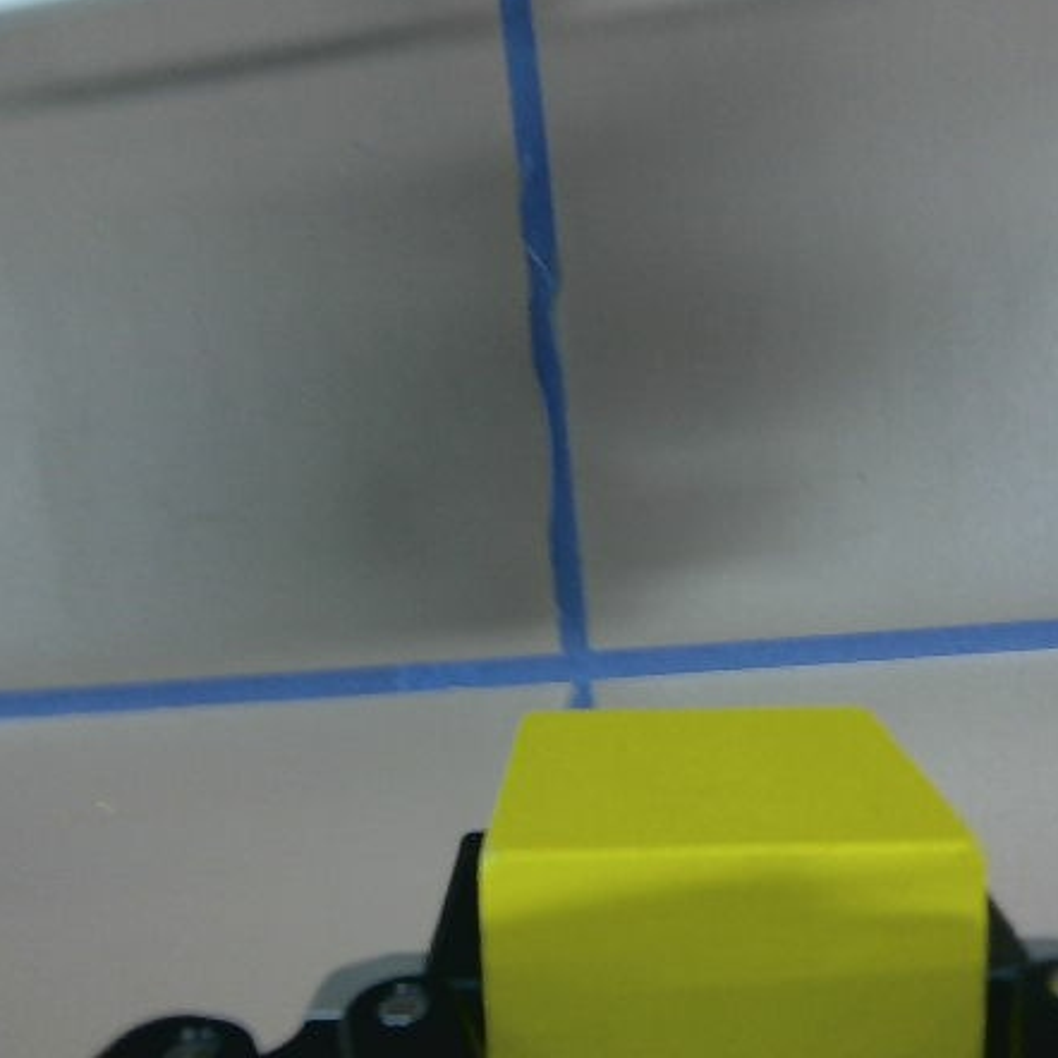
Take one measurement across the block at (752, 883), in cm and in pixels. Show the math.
Actual size ≈ 5.0 cm
Edges: (482, 883), (984, 883)
Size in the image = 984 - 482 = 502 px
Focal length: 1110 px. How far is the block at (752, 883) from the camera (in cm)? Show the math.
Distance = focal length × actual size / size in the image = 1110 × 5.0 / 502 = 11.1 cm
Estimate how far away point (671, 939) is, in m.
0.109
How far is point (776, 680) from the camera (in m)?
0.380
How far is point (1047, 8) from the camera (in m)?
0.347
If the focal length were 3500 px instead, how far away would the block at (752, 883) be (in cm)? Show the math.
Distance = focal length × actual size / size in the image = 3500 × 5.0 / 502 = 34.9 cm
